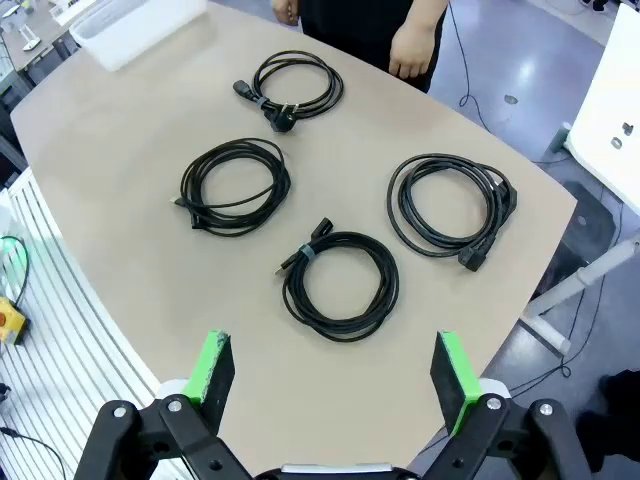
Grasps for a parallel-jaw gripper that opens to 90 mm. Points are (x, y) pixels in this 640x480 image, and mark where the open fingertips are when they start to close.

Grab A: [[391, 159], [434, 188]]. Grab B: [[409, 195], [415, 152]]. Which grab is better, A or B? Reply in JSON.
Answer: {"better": "A", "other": "finger_hits_object"}

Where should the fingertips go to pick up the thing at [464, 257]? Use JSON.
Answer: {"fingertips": [[387, 173], [420, 189]]}

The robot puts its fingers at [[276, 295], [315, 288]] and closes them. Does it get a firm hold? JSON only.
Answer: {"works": true}

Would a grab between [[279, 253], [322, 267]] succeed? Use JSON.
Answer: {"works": true}

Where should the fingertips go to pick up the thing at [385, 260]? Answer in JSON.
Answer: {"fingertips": [[275, 287], [315, 285]]}

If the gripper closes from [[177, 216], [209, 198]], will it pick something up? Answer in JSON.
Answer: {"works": true}

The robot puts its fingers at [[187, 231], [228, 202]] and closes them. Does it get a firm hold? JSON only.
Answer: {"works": true}

